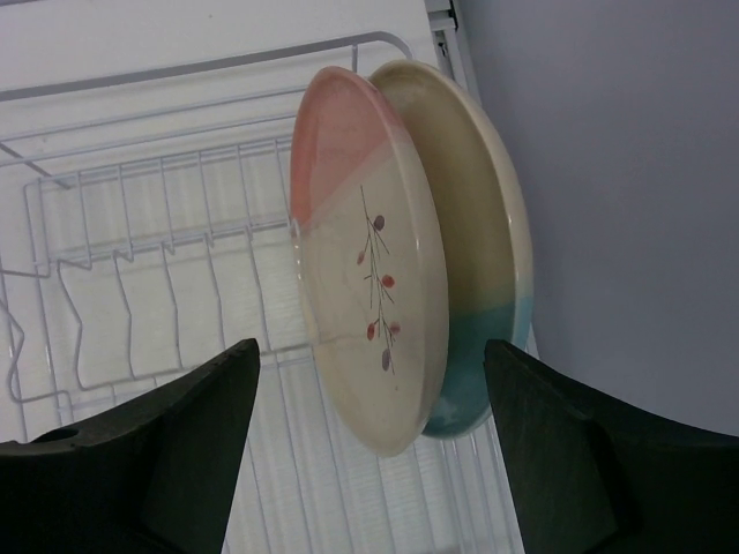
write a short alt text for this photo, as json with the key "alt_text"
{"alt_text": "two colorful plates standing upright in a wire rack, seen between two dark gripper fingers"}
Under 500 millimetres from the camera, the dish rack @ x=140, y=231? Answer in JSON.
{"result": true}
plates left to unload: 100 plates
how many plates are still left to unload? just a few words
100 plates
Give the 3D distance separating pixel x=602, y=486 and the dish rack @ x=140, y=231. (Unit: mm) Answer in JSON.
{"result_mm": 372}
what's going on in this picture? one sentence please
two dishes stand on edge in a pale wire rack, with the dark fingers of a gripper reaching in from the bottom of the view.
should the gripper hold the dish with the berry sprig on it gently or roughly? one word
gently
